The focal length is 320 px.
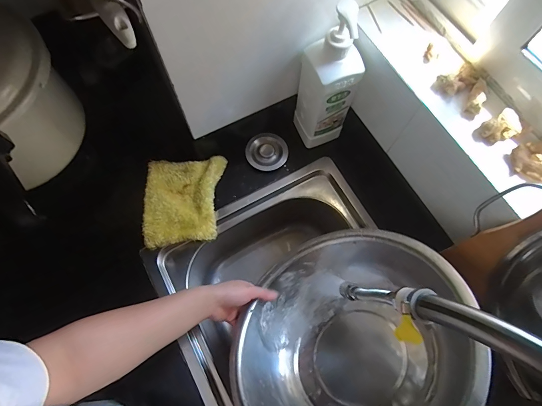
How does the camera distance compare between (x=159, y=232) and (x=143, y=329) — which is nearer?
(x=143, y=329)

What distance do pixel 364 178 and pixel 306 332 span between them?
12.98 inches

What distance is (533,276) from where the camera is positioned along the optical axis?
37.2 cm

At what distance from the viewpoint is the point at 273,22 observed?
42.4cm

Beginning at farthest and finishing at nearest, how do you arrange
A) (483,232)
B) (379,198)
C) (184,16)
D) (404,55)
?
1. (379,198)
2. (404,55)
3. (483,232)
4. (184,16)

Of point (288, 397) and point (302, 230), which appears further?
point (302, 230)

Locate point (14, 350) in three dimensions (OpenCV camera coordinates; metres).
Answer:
(-0.242, 0.139, 0.300)

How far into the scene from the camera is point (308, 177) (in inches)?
25.16

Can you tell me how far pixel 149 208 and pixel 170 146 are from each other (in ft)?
0.572

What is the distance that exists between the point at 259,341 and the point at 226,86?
16.08 inches

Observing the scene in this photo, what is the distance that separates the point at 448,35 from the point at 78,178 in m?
0.706

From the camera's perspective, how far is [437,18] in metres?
0.455

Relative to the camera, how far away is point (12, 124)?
15.58 inches

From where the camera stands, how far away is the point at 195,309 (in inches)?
18.46

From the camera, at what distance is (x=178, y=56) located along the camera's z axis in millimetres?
402

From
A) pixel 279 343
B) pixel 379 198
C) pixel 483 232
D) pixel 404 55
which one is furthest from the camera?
pixel 379 198

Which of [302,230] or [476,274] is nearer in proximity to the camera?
[476,274]

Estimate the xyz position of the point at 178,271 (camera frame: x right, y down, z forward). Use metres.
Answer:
(-0.172, 0.126, 0.590)

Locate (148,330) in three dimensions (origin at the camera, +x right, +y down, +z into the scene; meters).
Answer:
(-0.164, 0.171, 0.427)

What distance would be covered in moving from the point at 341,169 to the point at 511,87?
30.6 centimetres

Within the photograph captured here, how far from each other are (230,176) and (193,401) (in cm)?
42.4

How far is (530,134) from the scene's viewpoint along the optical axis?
0.400m

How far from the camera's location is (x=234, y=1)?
36.7cm
